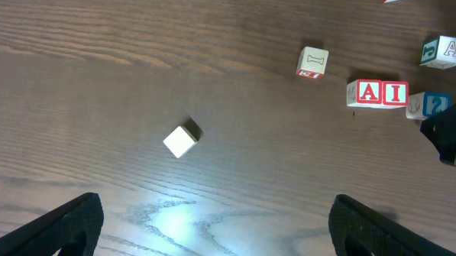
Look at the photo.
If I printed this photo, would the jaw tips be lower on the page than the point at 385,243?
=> No.
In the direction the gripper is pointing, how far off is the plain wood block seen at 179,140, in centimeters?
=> I'd say 20.3 centimeters.
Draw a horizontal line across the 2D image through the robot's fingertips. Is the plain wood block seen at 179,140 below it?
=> No.
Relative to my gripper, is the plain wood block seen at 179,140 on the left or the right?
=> Going by the photo, left.
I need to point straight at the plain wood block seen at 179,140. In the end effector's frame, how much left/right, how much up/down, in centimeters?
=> Move 4.3 centimeters to the left and 9.4 centimeters down.
